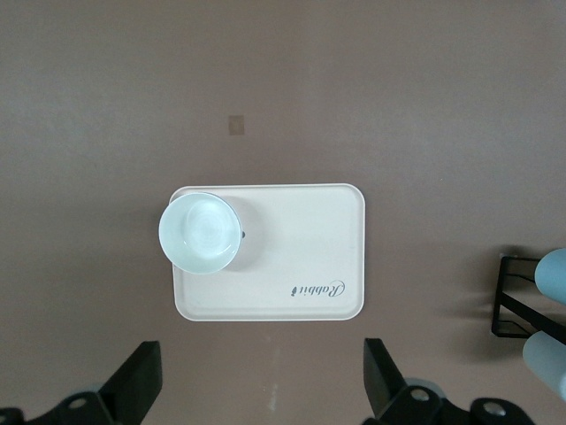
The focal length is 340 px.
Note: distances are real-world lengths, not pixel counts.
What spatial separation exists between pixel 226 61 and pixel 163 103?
0.117 metres

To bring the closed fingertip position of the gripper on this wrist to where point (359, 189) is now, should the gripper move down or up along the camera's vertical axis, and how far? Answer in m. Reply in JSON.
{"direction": "up", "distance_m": 0.103}

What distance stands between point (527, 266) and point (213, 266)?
0.490 meters

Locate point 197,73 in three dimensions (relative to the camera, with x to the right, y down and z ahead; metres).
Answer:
(-0.134, -0.218, 0.519)

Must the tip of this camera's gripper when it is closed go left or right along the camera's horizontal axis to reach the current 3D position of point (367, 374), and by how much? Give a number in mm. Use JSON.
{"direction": "right", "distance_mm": 44}

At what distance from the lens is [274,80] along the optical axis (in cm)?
51.6

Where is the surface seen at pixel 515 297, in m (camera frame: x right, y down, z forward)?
(0.369, 0.131, 0.546)

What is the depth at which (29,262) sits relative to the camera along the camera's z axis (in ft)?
1.858

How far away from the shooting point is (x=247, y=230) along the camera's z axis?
1.792 ft

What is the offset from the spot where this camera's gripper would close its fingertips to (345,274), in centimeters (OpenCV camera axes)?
(10.6, 3.0, 38.5)

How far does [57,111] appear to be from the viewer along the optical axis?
0.533m

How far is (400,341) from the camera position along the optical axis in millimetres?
564

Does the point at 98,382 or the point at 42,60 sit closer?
the point at 42,60

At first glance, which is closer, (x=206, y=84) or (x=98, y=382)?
(x=206, y=84)

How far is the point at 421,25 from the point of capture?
500 millimetres

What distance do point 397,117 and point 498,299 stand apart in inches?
13.01

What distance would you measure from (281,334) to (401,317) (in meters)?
0.199

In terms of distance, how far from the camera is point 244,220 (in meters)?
0.544

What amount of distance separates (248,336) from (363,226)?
261 mm

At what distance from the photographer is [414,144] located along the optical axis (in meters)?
0.523

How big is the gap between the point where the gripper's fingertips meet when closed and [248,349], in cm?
44.3

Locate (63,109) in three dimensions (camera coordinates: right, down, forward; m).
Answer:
(-0.349, -0.168, 0.532)

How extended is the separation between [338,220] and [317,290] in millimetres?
118

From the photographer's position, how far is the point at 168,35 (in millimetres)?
513
